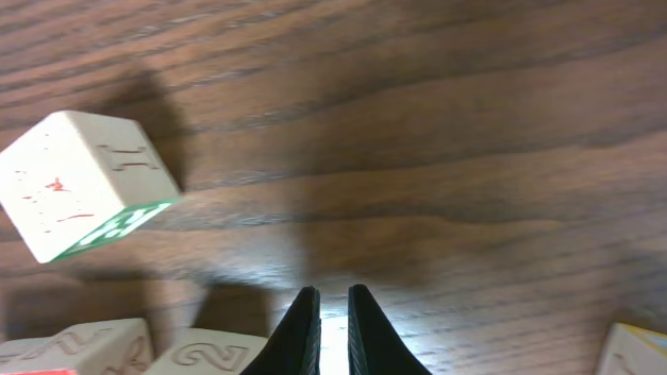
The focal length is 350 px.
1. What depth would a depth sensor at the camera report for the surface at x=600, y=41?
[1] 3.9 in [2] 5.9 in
[1] 3.9 in
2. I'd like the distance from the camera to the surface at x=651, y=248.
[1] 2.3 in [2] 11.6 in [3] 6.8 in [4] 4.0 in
[4] 4.0 in
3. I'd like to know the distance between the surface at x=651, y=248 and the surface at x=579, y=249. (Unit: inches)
0.8 in
